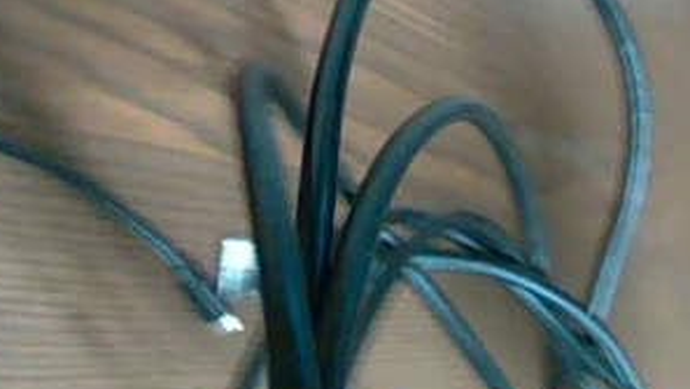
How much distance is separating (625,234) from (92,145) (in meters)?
0.387

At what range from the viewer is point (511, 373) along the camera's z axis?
41.4cm

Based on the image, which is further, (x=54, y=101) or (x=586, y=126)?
(x=586, y=126)

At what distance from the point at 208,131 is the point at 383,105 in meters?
0.098

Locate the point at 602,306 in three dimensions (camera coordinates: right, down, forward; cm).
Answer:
(16.2, 7.1, 49.0)

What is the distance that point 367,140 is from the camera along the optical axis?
0.334 metres

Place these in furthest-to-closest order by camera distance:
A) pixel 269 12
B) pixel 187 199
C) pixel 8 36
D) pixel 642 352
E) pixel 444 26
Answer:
pixel 642 352 > pixel 444 26 > pixel 269 12 > pixel 187 199 > pixel 8 36

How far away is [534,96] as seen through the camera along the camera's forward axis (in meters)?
0.439

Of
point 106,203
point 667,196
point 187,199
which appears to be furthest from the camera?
point 667,196

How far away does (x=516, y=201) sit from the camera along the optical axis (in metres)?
0.421

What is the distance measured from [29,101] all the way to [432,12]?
210mm

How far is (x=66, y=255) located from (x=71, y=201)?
1.7cm

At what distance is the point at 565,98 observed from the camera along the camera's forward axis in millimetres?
466

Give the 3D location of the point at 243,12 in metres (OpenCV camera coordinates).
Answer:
(-0.039, -0.070, 0.287)

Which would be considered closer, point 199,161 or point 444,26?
point 199,161

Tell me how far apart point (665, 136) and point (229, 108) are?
40.5cm

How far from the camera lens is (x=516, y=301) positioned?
416mm

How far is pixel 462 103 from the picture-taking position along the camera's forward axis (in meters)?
0.368

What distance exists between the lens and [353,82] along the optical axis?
330mm

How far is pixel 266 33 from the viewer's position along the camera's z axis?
0.295m

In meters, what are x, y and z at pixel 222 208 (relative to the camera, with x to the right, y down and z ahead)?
(-0.045, 0.005, 0.278)

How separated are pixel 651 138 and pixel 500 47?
0.199m
